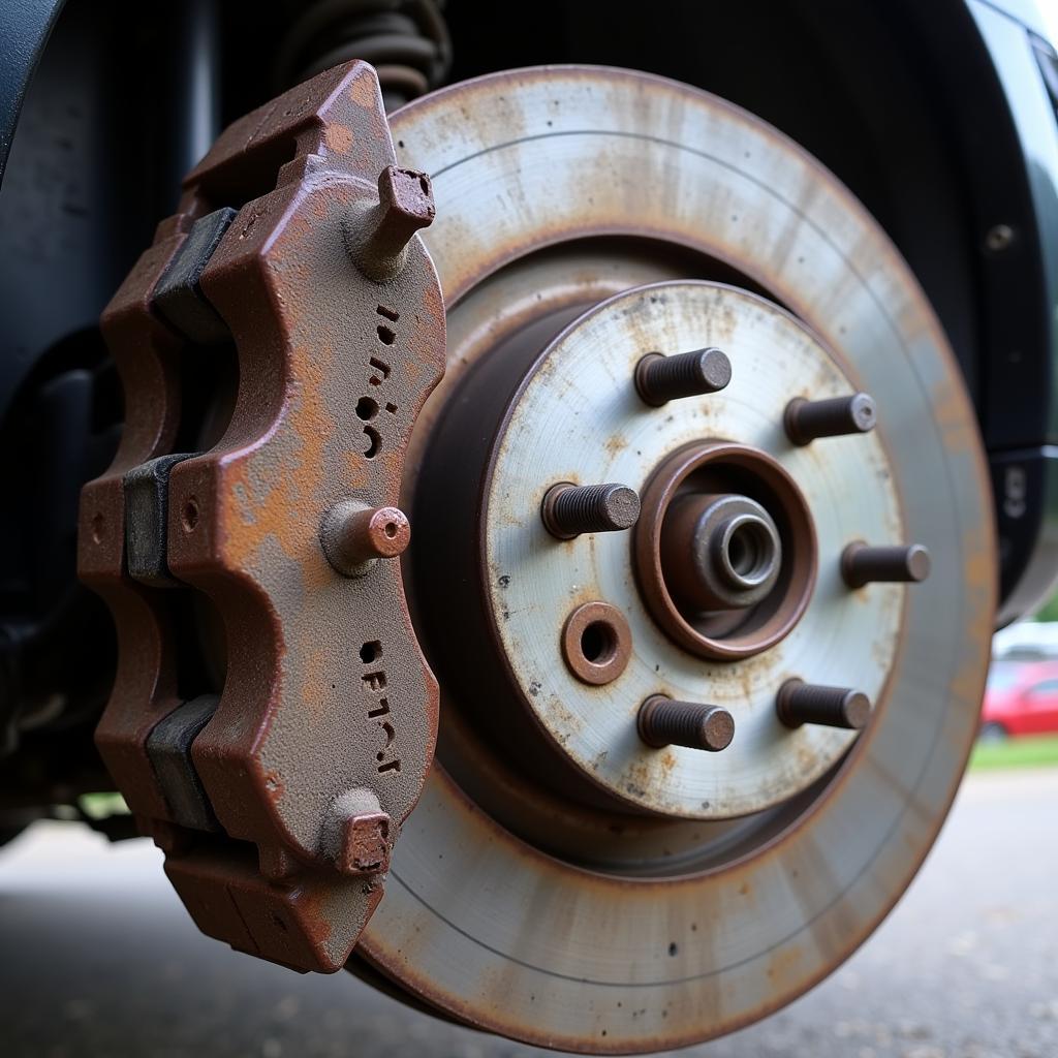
Q: closer one? the brake rotor at pixel (550, 402) / the brake caliper at pixel (275, 526)
A: Should be the brake caliper.
Q: Sanity check: how long is the brake rotor at pixel (550, 402) really?
A: Estimated 0.340 m.
Q: gripper aperture needed for the caliper bolt at pixel (390, 222)?
A: It measures about 0.019 m.
Q: Can u tell how long the brake caliper at pixel (275, 526) is
A: I make the brake caliper at pixel (275, 526) about 0.254 m.
Q: I'd like to know the width of the lug stud at pixel (685, 724).
A: I'd say 0.014 m.
